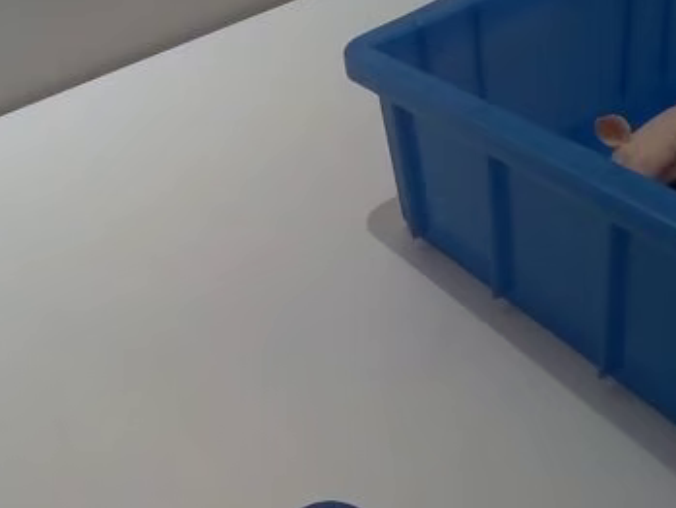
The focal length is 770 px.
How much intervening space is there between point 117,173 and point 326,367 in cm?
17.1

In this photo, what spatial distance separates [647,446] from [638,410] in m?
0.012

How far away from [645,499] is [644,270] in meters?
0.057

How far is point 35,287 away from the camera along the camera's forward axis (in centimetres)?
30.1

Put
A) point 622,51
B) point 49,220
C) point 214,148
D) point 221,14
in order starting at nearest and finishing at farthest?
point 622,51, point 49,220, point 214,148, point 221,14

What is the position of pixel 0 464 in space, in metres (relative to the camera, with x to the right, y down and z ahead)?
(-0.105, 0.066, 0.233)

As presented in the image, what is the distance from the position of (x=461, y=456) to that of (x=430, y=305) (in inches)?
2.47

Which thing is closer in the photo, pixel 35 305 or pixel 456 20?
pixel 456 20

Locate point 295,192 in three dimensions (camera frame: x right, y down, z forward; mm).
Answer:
(-18, -25, 324)

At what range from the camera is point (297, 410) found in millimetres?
230

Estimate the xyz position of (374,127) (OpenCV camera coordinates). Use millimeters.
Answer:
(17, -58, 357)

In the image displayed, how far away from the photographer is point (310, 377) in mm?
240

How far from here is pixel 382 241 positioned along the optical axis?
287 mm

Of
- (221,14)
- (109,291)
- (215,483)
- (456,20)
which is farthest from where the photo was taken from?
(221,14)

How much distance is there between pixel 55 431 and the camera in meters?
0.240

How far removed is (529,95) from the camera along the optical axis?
0.975 feet

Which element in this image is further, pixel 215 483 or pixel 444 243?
pixel 444 243

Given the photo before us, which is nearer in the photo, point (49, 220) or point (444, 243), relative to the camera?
point (444, 243)

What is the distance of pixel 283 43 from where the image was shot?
1.454 ft

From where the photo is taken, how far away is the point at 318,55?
1.396 feet

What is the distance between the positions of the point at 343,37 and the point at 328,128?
0.099 m

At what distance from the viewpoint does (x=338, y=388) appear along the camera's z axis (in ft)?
0.768

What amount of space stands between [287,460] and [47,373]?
0.326 ft
